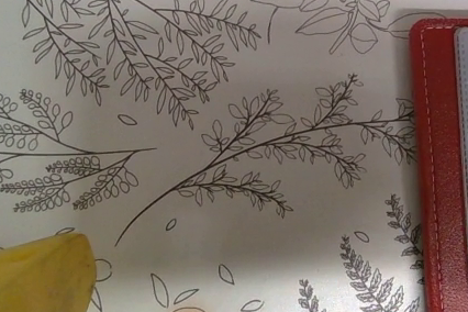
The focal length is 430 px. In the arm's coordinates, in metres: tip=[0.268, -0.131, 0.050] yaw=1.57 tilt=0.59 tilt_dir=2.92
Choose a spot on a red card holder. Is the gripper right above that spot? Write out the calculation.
Red card holder: pixel (448, 286)
Spot straight below the gripper: (286, 221)
Gap right in the image ≈ 0.050 m
Gap up in the image ≈ -0.021 m
Image right, in the arm's axes = (cos(yaw), sin(yaw)) = (cos(1.57), sin(1.57)) = (0.001, 1.000)
Image up, in the arm's axes = (-sin(yaw), cos(yaw)) = (-1.000, 0.001)
Move = gap right × image right + gap up × image up = 0.050 × (0.001, 1.000) + (-0.021) × (-1.000, 0.001) = (0.021, 0.050) m
Goal = tip + move = (0.268, -0.131) + (0.021, 0.050) = (0.289, -0.081) m
Distance to move = √(0.021² + 0.050²) = 0.054 m
Lined up (within 0.02 m)? 0.054 ≥ 0.02, so no
